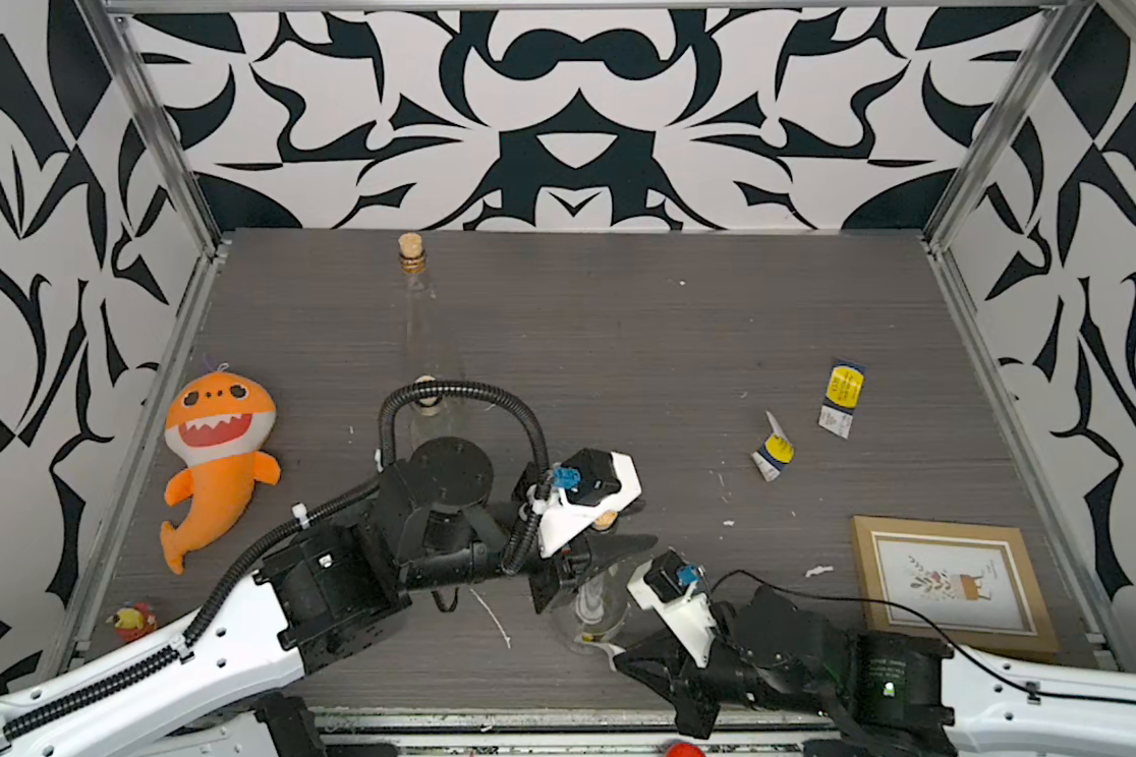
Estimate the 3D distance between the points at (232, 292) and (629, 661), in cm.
82.4
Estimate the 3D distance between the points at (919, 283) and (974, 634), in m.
0.55
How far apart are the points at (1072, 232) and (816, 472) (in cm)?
43.9
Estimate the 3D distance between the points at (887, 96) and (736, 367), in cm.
43.7
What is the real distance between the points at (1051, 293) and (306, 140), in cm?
103.8
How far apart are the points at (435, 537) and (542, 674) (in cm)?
40.3
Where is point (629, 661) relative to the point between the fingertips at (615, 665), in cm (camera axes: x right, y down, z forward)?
1.1, -1.2, -1.9
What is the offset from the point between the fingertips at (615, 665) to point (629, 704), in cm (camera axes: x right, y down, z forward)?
2.1, 7.0, 6.5
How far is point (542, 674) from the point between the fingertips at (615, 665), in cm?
12.0
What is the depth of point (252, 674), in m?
0.46
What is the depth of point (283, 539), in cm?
53.0
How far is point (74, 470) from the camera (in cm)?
90.7
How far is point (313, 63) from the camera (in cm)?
102.6
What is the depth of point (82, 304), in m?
0.95
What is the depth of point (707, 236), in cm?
126.2
